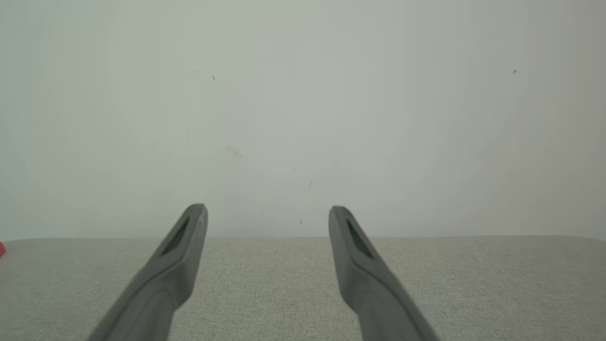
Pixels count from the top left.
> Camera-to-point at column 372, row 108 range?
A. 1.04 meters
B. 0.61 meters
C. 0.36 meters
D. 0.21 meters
B
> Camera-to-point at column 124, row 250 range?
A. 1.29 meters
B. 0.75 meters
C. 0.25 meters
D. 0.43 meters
D
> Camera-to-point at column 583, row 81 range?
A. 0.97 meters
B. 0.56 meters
B
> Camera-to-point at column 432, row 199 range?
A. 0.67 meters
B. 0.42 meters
A
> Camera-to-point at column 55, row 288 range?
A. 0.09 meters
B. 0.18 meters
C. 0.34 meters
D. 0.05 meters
C
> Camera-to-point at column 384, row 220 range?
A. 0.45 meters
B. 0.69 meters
B
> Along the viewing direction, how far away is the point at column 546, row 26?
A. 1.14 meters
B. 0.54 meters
B
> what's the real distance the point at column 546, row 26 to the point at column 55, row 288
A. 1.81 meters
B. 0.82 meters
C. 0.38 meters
B
